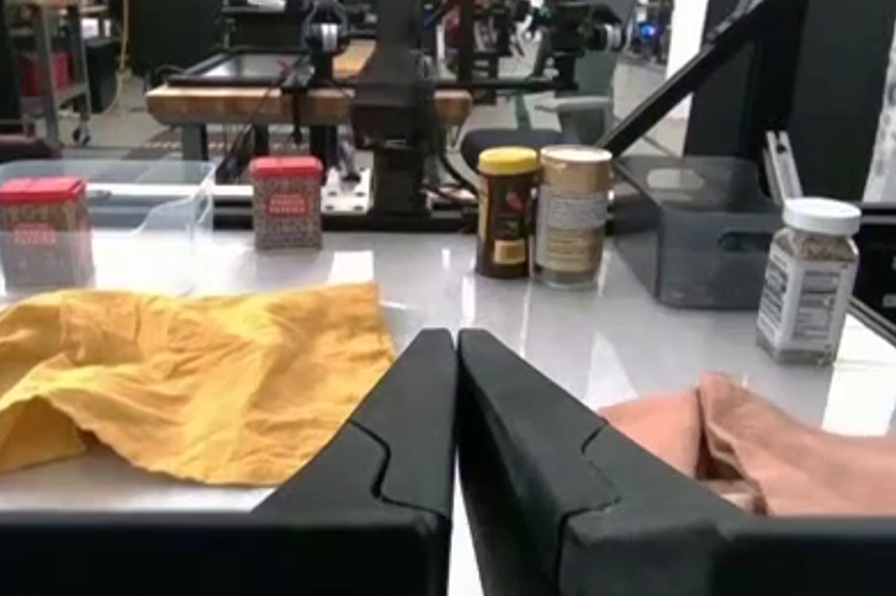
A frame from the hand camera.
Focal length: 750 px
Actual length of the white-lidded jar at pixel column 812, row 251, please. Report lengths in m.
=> approximately 0.112 meters
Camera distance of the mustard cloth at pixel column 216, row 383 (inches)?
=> approximately 17.9 inches
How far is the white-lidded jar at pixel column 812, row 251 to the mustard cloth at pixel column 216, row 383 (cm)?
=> approximately 38.9 centimeters
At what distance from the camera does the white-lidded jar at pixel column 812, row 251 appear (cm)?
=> approximately 47.7 centimeters
